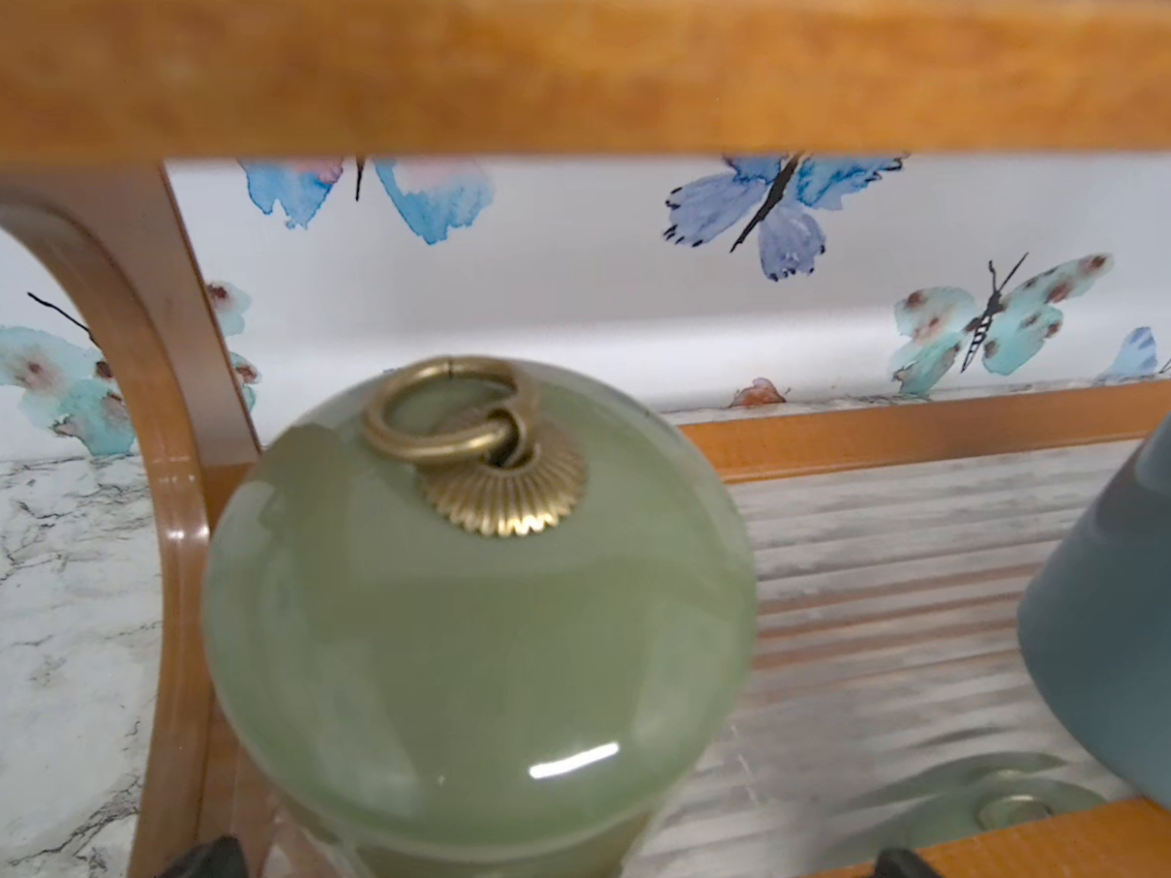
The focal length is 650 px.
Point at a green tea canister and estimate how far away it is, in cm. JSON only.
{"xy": [478, 637], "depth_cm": 7.4}
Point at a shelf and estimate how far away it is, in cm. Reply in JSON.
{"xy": [510, 40], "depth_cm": 3.6}
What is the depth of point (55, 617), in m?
0.33
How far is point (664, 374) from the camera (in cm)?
42.8
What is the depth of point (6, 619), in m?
0.32
